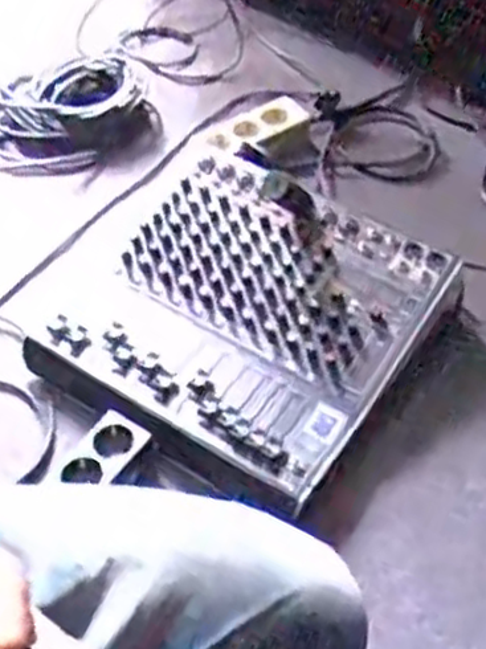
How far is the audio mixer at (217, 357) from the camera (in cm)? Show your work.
Opposite edges: (100, 232), (374, 406)
Real size ≈ 32.9 cm
Size in pixels = √((374 - 100)² + (406 - 232)²) = 325 px
Focal length ≈ 870 px
Depth = focal length · real size / size in pixels = 870 · 32.9 / 325 = 88.1 cm
